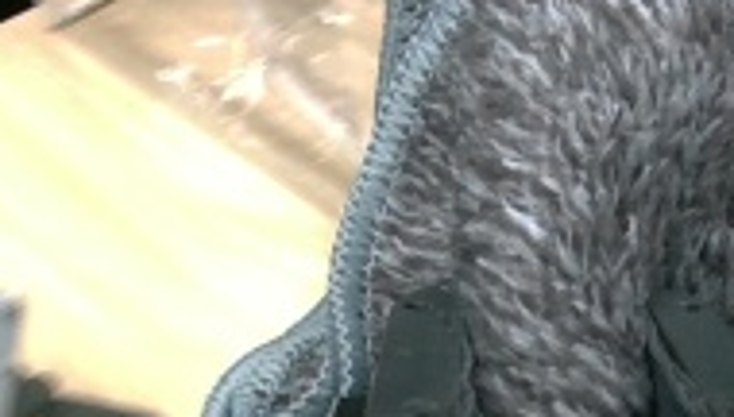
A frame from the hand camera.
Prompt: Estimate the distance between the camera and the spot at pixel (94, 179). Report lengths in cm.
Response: 40.9 centimetres

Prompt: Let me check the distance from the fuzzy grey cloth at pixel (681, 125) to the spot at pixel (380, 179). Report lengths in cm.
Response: 3.7 centimetres

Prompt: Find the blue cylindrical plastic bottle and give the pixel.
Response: No blue cylindrical plastic bottle in view

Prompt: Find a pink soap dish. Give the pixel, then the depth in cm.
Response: No pink soap dish in this image

